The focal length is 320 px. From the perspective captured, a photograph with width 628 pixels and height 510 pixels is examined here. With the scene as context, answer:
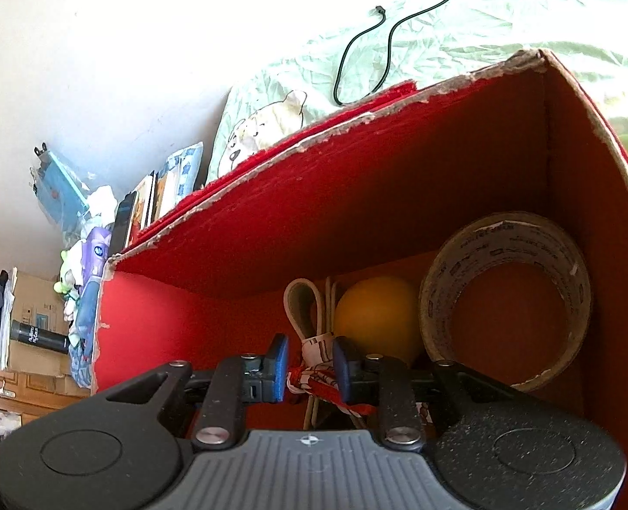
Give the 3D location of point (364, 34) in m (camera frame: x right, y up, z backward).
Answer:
(0.066, 0.286, -0.346)

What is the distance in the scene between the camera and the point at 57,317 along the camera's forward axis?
0.88 meters

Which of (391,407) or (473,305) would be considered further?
(473,305)

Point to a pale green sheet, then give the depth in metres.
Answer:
[484, 33], 0.238 metres

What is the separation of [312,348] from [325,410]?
0.114 feet

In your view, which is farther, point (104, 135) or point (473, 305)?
point (104, 135)

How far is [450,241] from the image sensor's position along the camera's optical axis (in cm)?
14.2

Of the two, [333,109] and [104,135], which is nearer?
[333,109]

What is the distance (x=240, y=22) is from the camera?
0.40m

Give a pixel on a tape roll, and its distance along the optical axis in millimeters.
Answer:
[505, 297], 167 millimeters

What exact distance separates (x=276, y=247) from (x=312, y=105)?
0.22 metres

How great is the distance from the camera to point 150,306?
23.8 centimetres

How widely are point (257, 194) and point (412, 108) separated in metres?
0.08

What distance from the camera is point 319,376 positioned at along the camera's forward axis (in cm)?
15.1

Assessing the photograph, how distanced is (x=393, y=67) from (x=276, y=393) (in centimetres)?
33.0

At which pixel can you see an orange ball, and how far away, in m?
(376,315), 0.157 m

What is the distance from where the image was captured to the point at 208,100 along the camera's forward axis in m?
0.54

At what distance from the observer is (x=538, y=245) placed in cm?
13.4

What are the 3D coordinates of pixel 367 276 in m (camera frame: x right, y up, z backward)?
(0.038, -0.015, -0.229)

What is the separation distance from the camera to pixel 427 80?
263mm

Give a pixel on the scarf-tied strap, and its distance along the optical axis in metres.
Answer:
(315, 345), 0.171 metres
